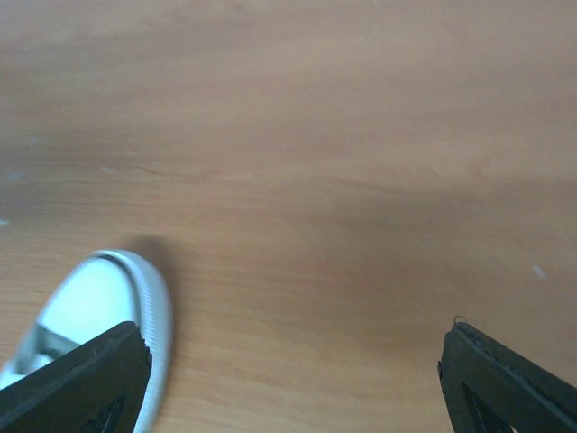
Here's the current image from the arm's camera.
If the hand keeps moving straight where it points, how far until the fingertips are level with the shoe at (114, 288)? (Unit: meters) Answer in a sentence. Along the tool axis, the shoe at (114, 288) sits beyond the tool tip by 0.092m.
What's the lateral misalignment of the shoe at (114, 288) relative to the jaws? (Unit: meters) Answer in a sentence. The left-right offset of the shoe at (114, 288) with respect to the end effector is 0.104m left.
